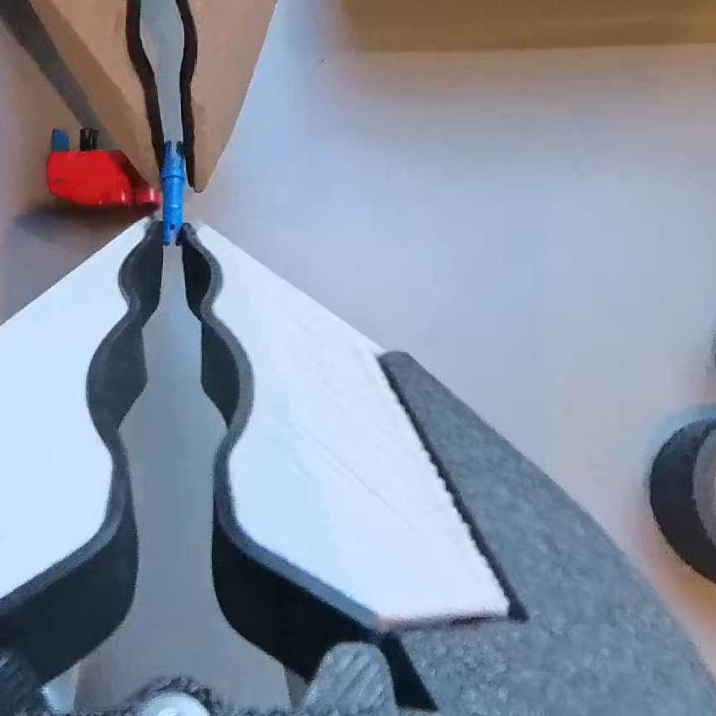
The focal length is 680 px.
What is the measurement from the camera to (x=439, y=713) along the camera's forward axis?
0.063 m

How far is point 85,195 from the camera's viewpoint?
0.166 m

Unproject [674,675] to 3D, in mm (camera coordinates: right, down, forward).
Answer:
(25, 27, 72)

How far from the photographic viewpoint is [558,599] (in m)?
0.075

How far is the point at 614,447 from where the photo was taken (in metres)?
0.203

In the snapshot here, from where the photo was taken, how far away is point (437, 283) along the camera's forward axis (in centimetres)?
19.9

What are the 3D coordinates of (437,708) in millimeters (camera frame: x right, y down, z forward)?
(5, 29, 64)

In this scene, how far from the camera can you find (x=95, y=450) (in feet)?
0.253

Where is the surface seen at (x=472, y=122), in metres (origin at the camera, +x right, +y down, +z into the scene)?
(0.031, -0.072, 0.216)

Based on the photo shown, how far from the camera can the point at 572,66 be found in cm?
23.1

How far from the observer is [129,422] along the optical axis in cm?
16.4

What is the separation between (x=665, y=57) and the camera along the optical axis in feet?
0.792
